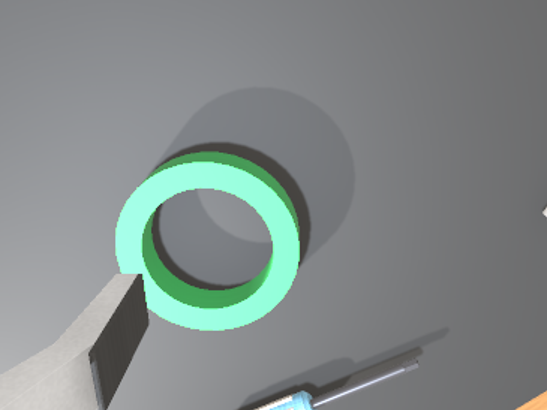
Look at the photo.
Q1. What distance separates the spot at pixel x=236, y=353 from the camera (metres)? Return JSON.
A1. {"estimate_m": 0.385}

Q2. What distance separates the spot at pixel x=319, y=136 from the camera (metres)? Return JSON.
A2. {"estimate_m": 0.335}

Q3. What distance separates the spot at pixel x=489, y=18 from the camera (metres)? Return JSON.
A3. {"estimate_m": 0.310}

Q4. What distance separates the spot at pixel x=146, y=86 from the camera (metres)? Return JSON.
A4. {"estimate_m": 0.331}

Q5. What distance separates the spot at pixel x=237, y=187 from the camera (metres)? Return JSON.
A5. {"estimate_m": 0.322}

